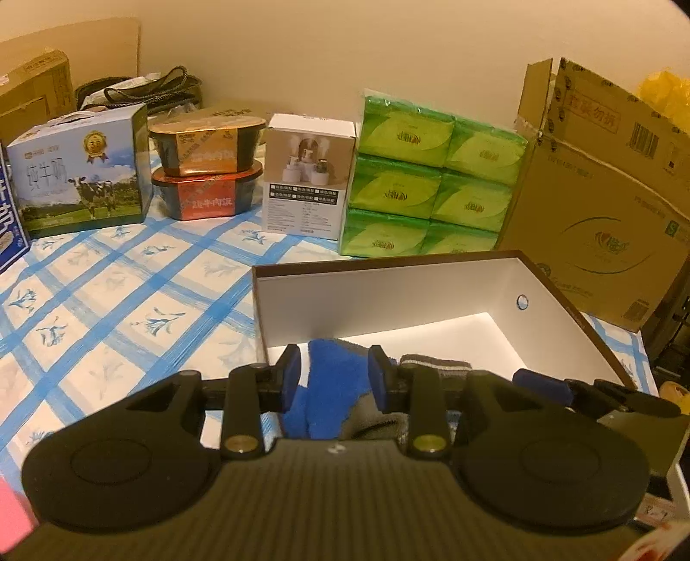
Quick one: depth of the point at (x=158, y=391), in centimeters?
Its depth is about 7.7 centimeters.
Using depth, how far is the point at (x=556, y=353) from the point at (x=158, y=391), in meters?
I'd say 0.415 meters.
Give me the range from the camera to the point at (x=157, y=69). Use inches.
The camera is 42.6 inches from the point at (x=157, y=69).
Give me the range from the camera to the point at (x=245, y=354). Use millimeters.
It's about 339 millimeters away.
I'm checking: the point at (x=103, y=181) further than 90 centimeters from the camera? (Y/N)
N
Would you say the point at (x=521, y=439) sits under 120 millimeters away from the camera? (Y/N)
Y
